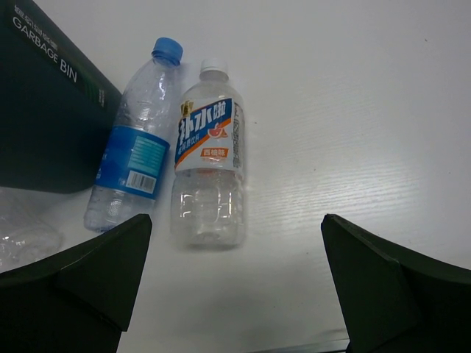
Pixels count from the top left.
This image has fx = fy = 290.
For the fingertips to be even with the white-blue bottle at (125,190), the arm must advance 9.4 centimeters.
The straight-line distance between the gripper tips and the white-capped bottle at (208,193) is 12.0 centimeters.
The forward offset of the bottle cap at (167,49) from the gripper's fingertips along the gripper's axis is 23.8 centimeters.
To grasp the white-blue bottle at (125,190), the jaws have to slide left.
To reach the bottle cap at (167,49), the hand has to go left.
